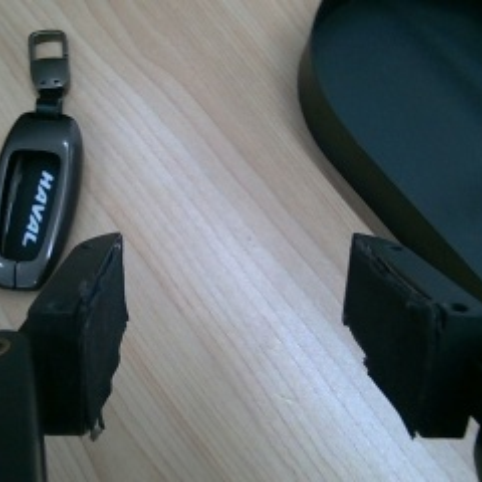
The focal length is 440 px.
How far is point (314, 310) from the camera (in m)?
0.208
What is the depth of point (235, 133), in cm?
23.5
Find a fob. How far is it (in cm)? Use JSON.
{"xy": [37, 171], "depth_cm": 21.2}
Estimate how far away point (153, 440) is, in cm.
19.0
